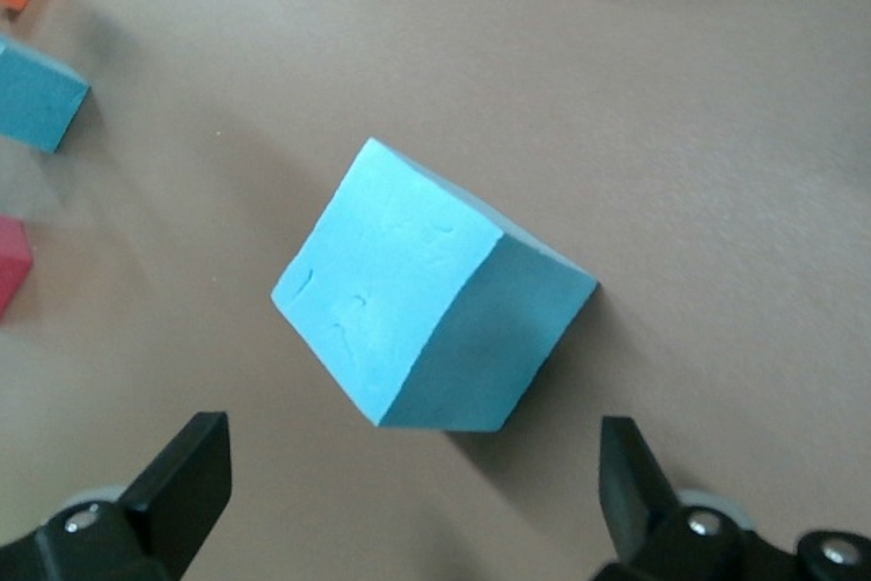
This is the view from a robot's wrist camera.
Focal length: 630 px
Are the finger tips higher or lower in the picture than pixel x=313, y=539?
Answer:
higher
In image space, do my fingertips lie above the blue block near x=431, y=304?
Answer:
no
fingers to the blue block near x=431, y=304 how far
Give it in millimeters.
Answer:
33
